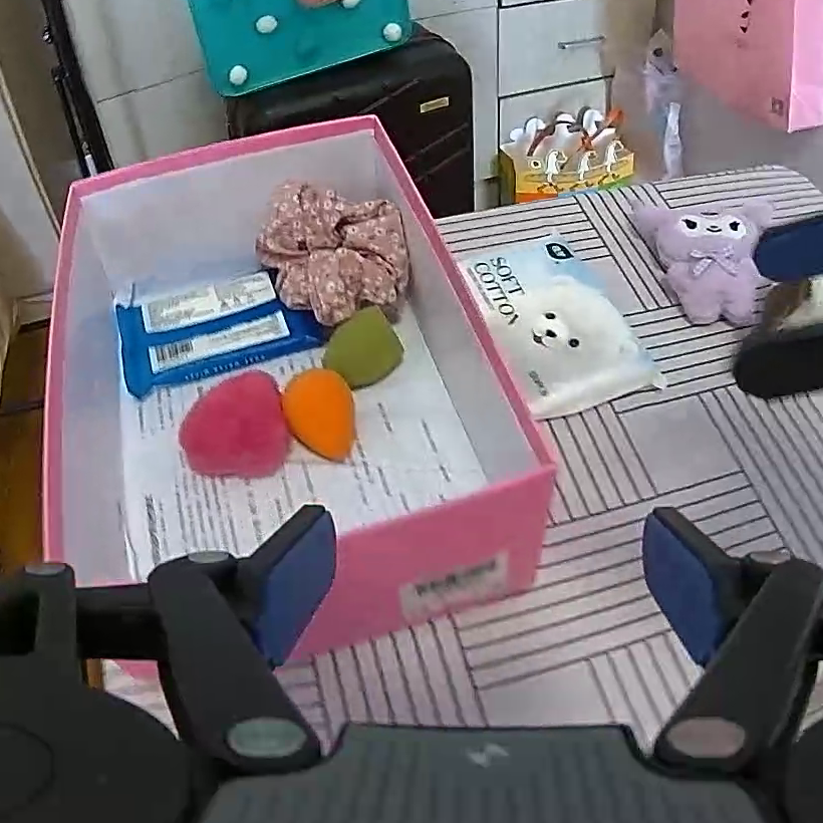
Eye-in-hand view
Operator: Suppose each object is pasted where the other one was. Is the wipes packet at column 564, row 337 now to the left or right of the orange sponge?
[A] right
[B] left
Robot: B
Operator: Would it be wrong to say the part of the pink box at column 179, row 219 is in the left half of the picture?
[A] no
[B] yes
Robot: A
Operator: If the picture were rotated 90 degrees clockwise, would the wipes packet at column 564, row 337 appear below or above the orange sponge?
[A] below
[B] above
Robot: A
